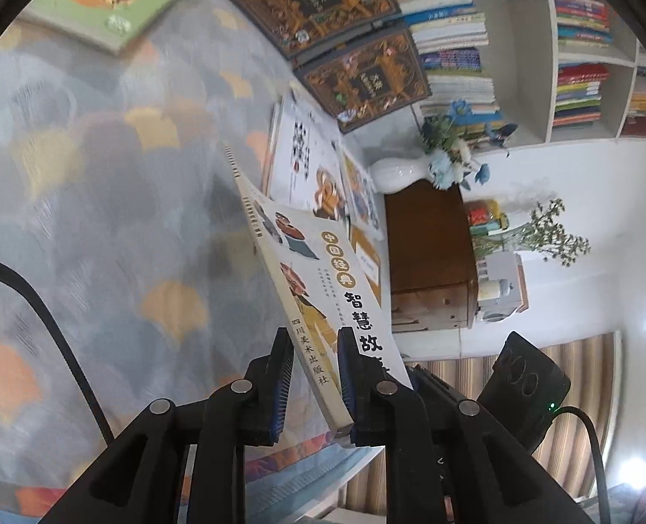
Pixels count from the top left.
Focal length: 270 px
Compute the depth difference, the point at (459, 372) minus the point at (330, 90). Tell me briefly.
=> 113.5 centimetres farther.
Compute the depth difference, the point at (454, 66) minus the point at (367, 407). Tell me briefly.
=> 38.8 centimetres farther.
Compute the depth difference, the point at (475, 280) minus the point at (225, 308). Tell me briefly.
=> 38.9 centimetres farther.
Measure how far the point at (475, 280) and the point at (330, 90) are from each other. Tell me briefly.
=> Just about 54.7 centimetres.
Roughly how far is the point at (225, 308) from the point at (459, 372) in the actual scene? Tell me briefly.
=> Looks like 185.4 centimetres.
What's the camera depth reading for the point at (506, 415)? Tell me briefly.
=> I'd estimate 13.6 centimetres.
